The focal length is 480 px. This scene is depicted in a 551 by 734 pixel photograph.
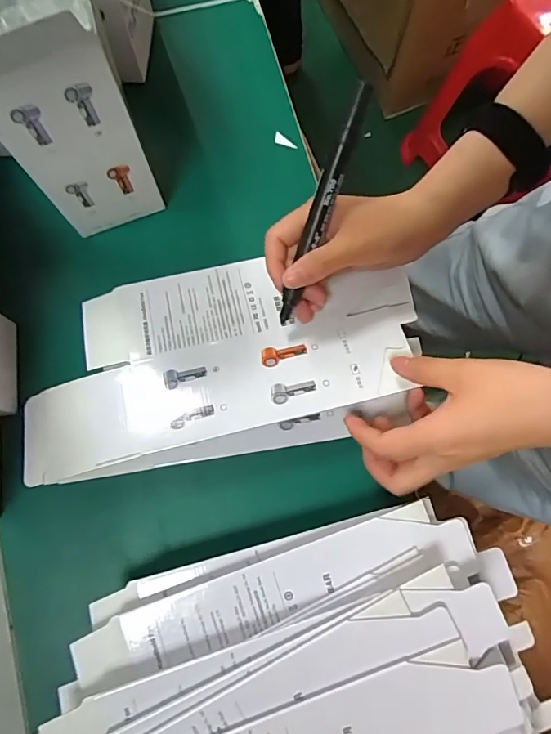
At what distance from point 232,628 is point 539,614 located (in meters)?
0.660

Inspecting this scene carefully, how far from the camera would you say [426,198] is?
1.016 ft

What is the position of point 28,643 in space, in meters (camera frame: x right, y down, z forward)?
(-0.166, 0.185, 0.318)

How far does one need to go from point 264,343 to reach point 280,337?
0.043ft

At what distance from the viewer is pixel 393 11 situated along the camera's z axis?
985 millimetres

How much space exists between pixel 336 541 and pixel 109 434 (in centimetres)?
16.6

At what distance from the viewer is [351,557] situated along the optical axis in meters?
0.288

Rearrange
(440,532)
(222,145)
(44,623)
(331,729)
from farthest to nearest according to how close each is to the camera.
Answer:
(222,145) → (44,623) → (440,532) → (331,729)

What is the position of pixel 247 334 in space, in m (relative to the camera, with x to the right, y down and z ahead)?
(-0.021, -0.024, 0.349)

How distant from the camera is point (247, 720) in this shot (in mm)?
240

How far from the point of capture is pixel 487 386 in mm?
263

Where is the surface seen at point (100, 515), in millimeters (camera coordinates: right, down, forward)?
(-125, 106, 340)

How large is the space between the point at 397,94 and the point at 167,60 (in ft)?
3.151

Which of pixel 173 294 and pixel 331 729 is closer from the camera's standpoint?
pixel 331 729

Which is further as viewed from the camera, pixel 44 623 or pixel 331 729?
pixel 44 623

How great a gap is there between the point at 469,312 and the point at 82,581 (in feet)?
1.491

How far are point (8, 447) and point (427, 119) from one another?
3.789 feet

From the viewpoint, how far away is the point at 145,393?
1.095 feet

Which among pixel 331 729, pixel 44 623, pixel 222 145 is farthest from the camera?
pixel 222 145

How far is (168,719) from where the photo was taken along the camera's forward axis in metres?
0.243

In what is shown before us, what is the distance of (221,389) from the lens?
328mm

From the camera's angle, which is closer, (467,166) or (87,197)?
(467,166)

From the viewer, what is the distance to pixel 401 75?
1.131m
